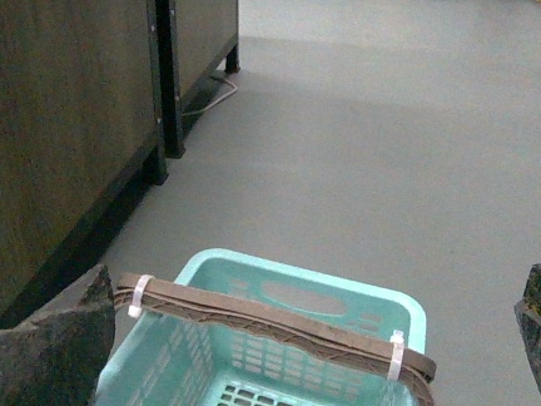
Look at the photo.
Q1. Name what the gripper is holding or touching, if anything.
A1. Nothing that can be seen.

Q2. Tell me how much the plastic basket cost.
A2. The photo can't show what the basket cost, so I can't tell.

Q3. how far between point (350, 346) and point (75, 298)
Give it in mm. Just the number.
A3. 301

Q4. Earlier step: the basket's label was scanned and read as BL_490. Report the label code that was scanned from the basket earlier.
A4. The label scanned earlier read BL_490.

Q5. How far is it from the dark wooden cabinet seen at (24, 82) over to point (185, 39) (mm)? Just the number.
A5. 581

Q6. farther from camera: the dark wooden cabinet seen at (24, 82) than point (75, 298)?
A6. yes

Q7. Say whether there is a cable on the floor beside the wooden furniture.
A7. Yes, a pale cable lies on the floor beside it.

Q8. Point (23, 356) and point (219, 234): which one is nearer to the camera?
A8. point (23, 356)

